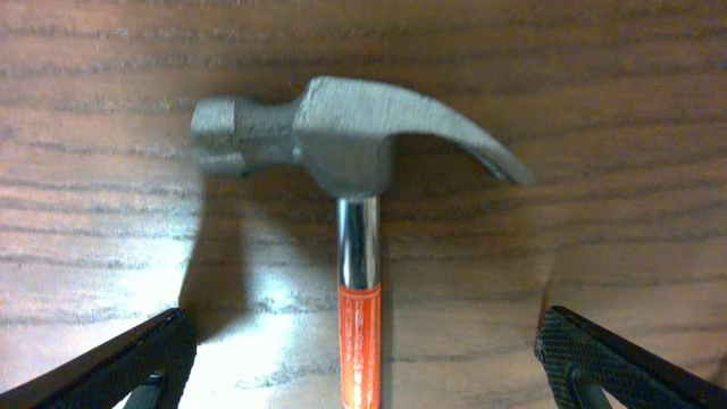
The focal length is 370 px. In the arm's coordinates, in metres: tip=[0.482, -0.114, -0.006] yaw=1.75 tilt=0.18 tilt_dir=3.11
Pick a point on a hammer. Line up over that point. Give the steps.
Hammer: at (353, 135)
Spot straight below the gripper: (359, 338)
Error right in the picture ≈ -0.002 m
Error up in the picture ≈ 0.052 m
Picture right, in the arm's axes = (cos(yaw), sin(yaw)) = (cos(1.75), sin(1.75)) = (-0.178, 0.984)
Picture up, in the arm's axes = (-sin(yaw), cos(yaw)) = (-0.984, -0.178)
Move = error right × picture right + error up × picture up = -0.002 × (-0.178, 0.984) + 0.052 × (-0.984, -0.178) = (-0.051, -0.011) m
Goal = tip + move = (0.482, -0.114) + (-0.051, -0.011) = (0.431, -0.125) m
Length of the move = √((-0.051)² + (-0.011)²) = 0.052 m
Lined up to begin with (within 0.02 m)? 0.052 ≥ 0.02, so no
